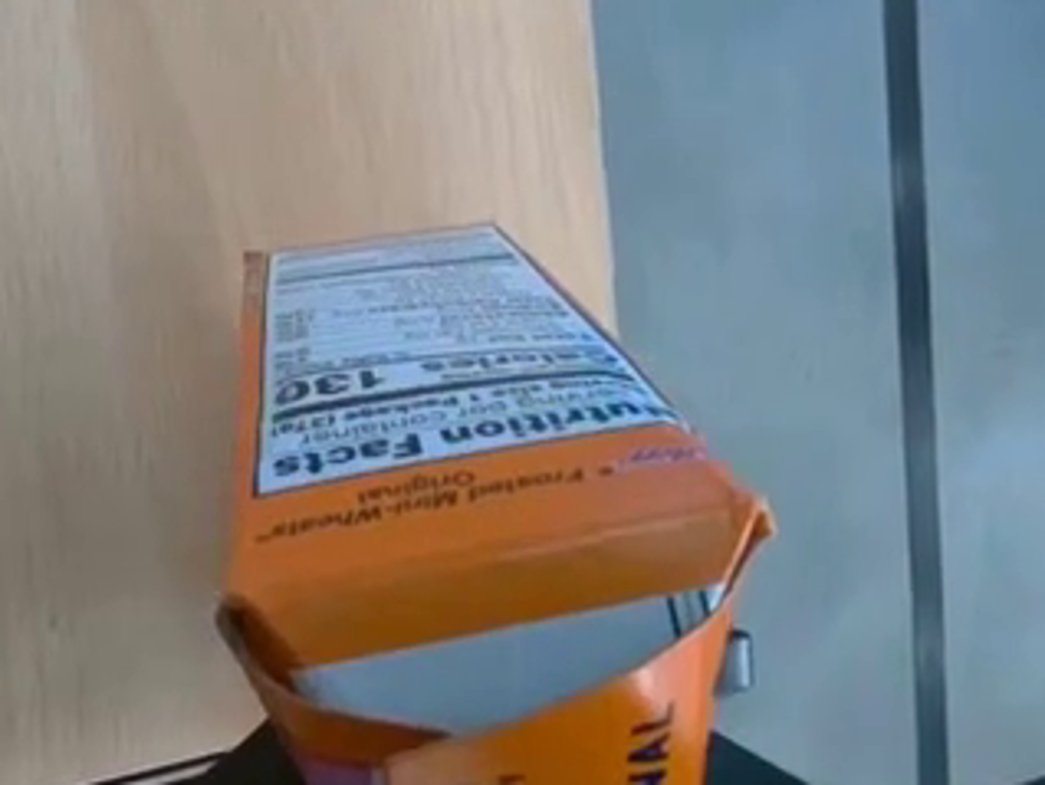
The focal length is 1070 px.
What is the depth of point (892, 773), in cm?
175.5
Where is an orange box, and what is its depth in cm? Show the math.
Location: (501, 533)
Endpoints: (243, 669), (712, 703)
Apparent size = √((712 - 243)² + (703 - 669)²) = 470 px
True size ≈ 3.1 cm
Distance from the camera = focal length × true size / apparent size = 1070 × 3.1 / 470 = 7.1 cm
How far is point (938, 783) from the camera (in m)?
1.803
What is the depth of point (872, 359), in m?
1.653
